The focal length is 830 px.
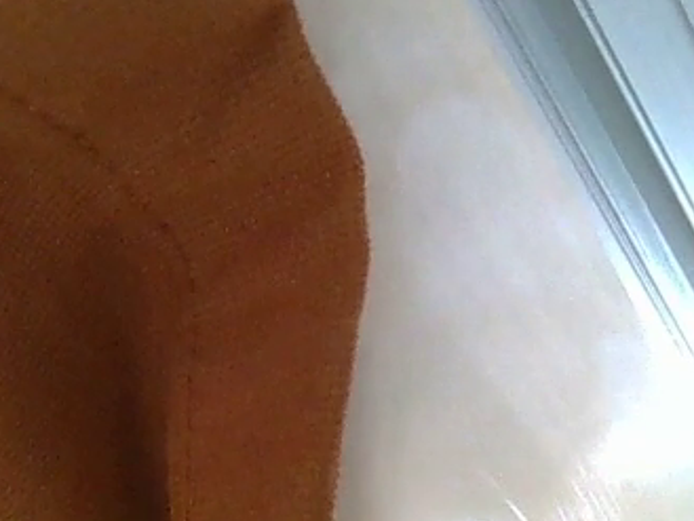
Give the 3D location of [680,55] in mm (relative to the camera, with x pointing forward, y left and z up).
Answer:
(85, -31, 19)

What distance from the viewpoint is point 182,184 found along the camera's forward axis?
7.3cm

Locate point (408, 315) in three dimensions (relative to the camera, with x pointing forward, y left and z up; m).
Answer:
(0.085, -0.006, -0.006)

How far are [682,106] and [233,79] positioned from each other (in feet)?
0.14

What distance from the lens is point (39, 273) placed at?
0.251ft

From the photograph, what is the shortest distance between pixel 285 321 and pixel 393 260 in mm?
15

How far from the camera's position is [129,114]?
7.2 centimetres

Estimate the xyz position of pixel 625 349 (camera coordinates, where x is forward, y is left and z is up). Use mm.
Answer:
(91, -29, -9)

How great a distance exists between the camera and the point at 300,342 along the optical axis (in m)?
0.07

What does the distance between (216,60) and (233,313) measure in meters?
0.02

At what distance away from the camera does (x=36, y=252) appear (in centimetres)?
7.6

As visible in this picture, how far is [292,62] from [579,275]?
0.04 meters

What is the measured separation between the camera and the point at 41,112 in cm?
7.0

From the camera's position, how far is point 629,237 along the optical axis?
8.8cm

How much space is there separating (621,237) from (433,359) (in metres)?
0.02

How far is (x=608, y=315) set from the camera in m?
0.09

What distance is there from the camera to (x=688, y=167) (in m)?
0.09
